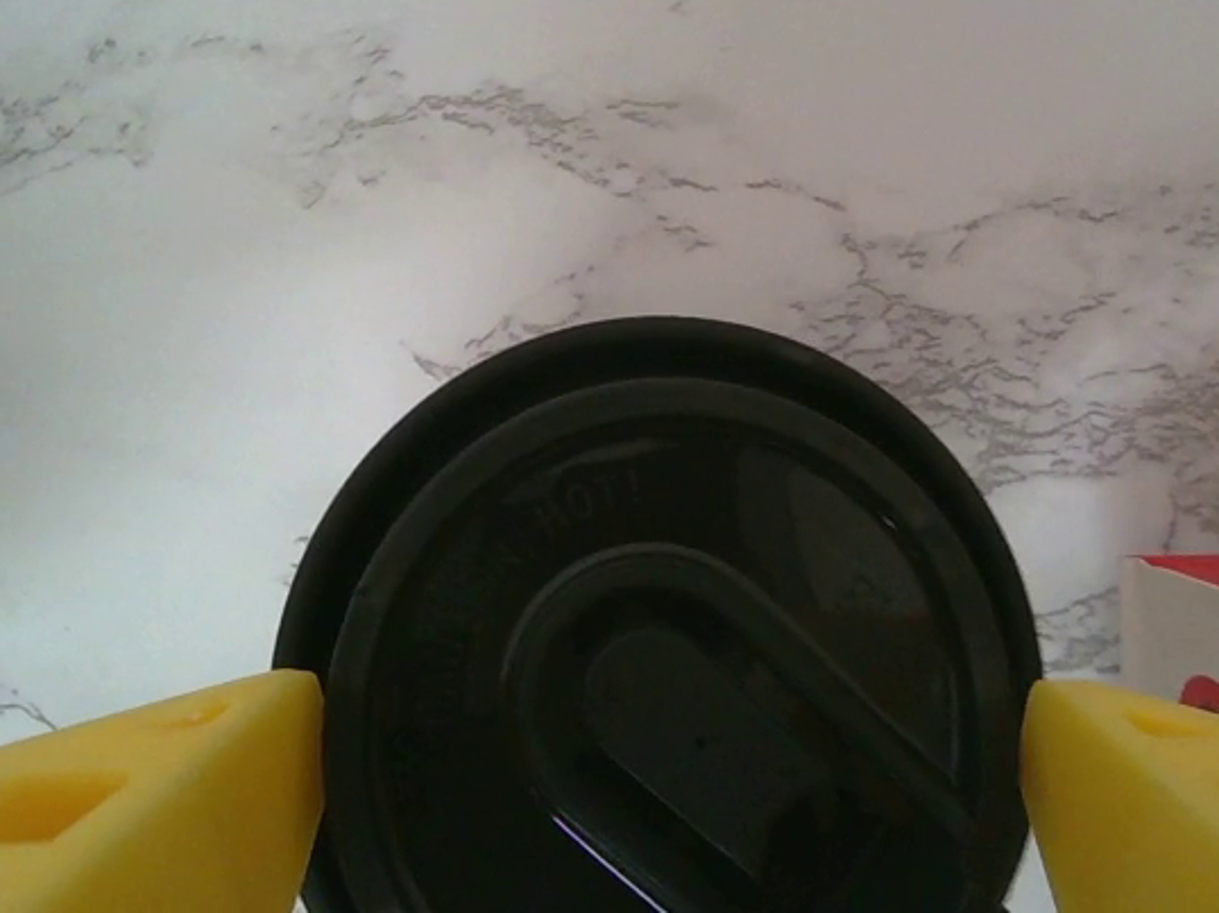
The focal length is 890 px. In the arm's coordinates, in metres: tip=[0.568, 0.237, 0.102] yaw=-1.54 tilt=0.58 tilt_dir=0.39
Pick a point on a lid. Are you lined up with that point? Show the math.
Lid: at (671, 596)
Going straight down, the gripper lands at: (675, 720)
Offset right in the picture ≈ 0.001 m
Offset up in the picture ≈ 0.013 m
Picture right, in the arm's axes = (cos(yaw), sin(yaw)) = (cos(-1.54), sin(-1.54)) = (0.031, -1.000)
Picture up, in the arm's axes = (-sin(yaw), cos(yaw)) = (1.000, 0.031)
Move = offset right × picture right + offset up × picture up = 0.001 × (0.031, -1.000) + 0.013 × (1.000, 0.031) = (0.013, -0.001) m
New position = tip + move = (0.568, 0.237) + (0.013, -0.001) = (0.581, 0.236) m
Length of the move = √(0.013² + (-0.001)²) = 0.013 m
Lined up (within 0.02 m)? 0.013 < 0.02, so yes
